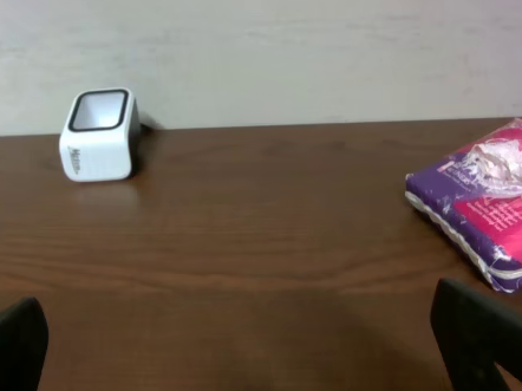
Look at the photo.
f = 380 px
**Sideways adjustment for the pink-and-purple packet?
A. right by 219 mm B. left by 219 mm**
A

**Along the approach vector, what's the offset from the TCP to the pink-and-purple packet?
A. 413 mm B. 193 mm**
B

